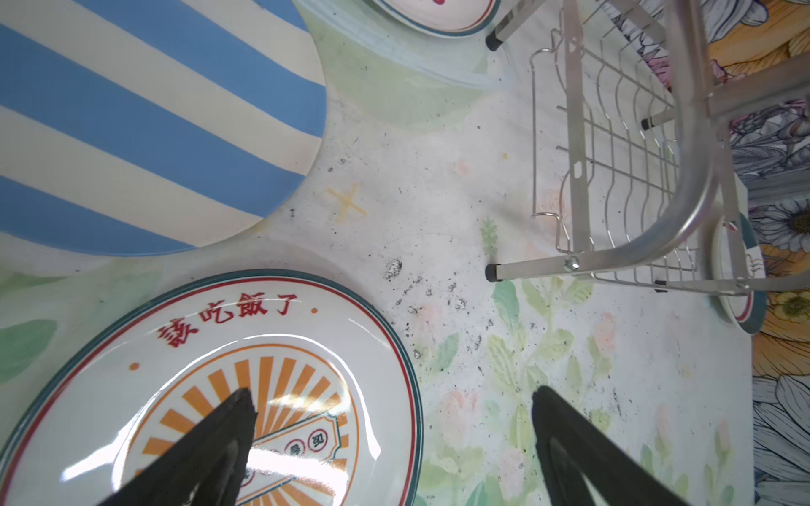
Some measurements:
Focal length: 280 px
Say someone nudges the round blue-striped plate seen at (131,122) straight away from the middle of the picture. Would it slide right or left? left
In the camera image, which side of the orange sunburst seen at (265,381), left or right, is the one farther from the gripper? left
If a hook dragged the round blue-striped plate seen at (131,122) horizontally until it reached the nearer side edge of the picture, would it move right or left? left
